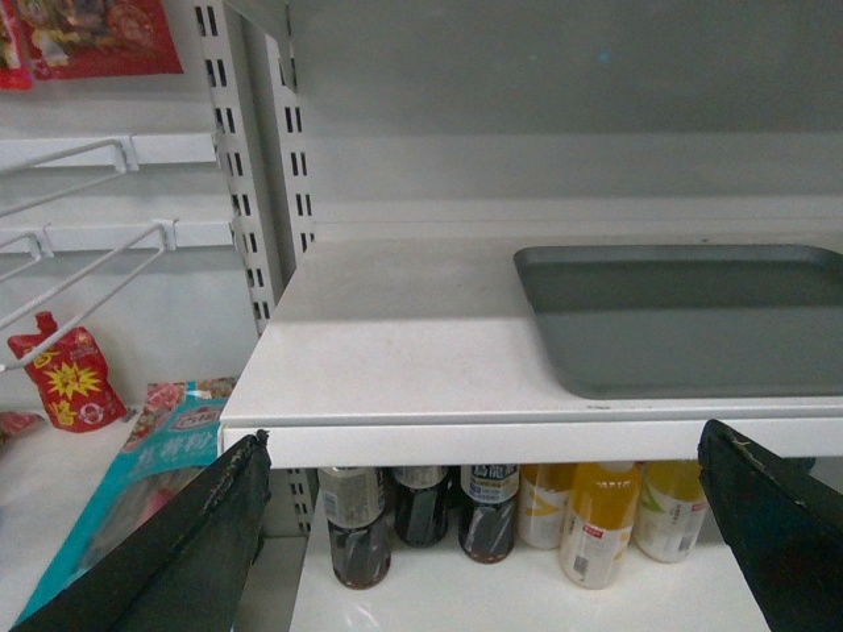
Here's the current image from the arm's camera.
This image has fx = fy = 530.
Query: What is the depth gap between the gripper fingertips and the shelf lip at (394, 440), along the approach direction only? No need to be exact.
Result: 20 cm more.
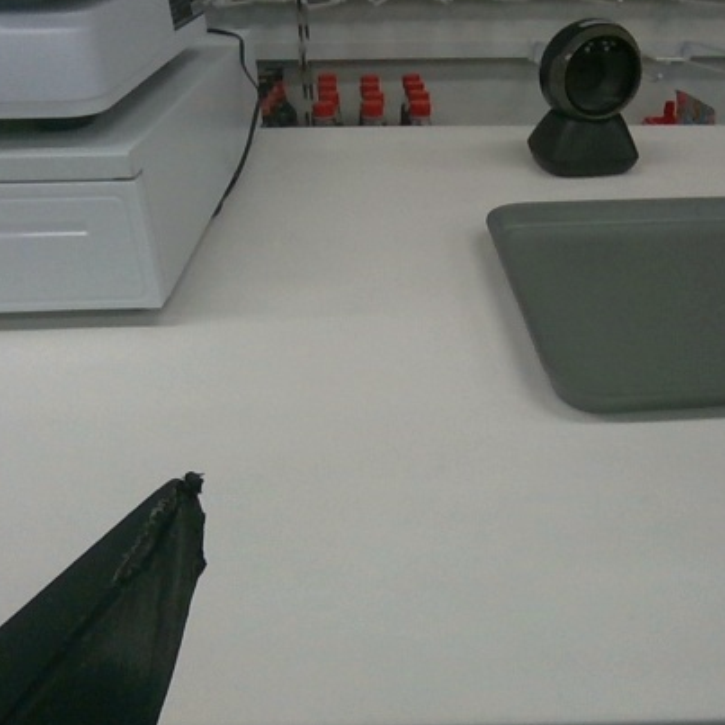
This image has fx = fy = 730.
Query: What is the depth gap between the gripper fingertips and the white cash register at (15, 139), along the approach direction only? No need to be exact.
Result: 34 cm more.
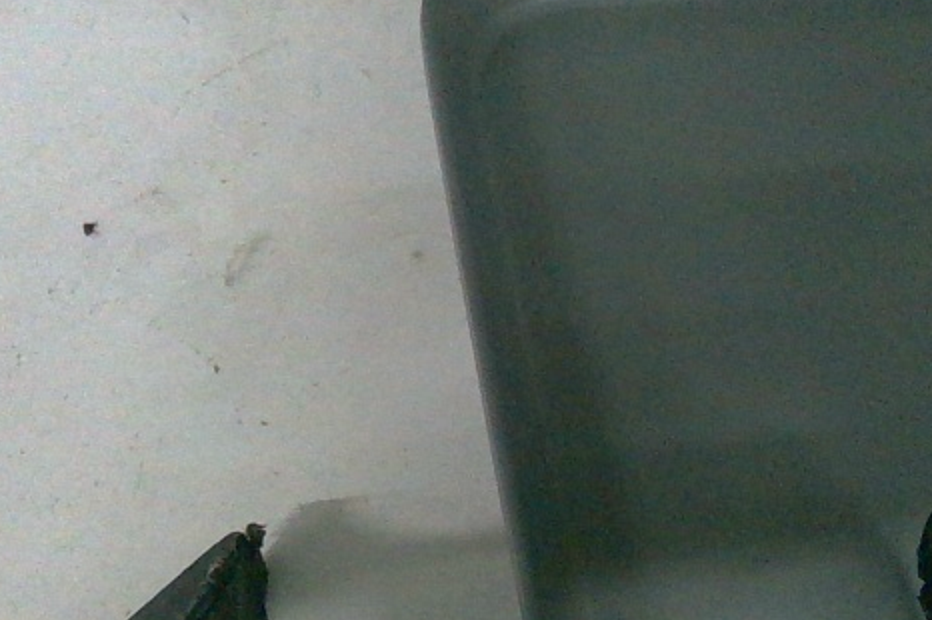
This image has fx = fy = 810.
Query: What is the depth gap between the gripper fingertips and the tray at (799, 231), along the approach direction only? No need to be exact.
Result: 6 cm more.
